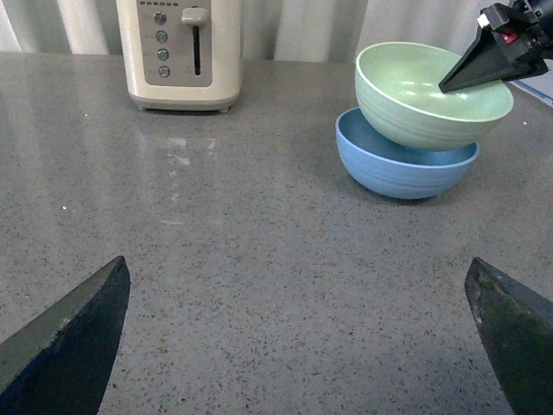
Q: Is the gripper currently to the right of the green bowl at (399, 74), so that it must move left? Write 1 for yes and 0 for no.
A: 0
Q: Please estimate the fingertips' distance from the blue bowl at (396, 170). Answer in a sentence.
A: The blue bowl at (396, 170) sits 26.8 centimeters from the gripper's fingertips.
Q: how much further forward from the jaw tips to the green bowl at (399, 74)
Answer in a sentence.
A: The axial distance from the jaws to the green bowl at (399, 74) is 35.1 centimeters.
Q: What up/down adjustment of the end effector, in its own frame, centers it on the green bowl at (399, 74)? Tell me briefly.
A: It's 4.1 centimeters down.
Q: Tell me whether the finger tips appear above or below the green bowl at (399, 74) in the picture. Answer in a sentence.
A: The finger tips appear below the green bowl at (399, 74) in the picture.
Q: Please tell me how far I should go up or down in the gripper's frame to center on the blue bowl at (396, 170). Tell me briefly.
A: It's 9.1 centimeters down in the gripper's frame.
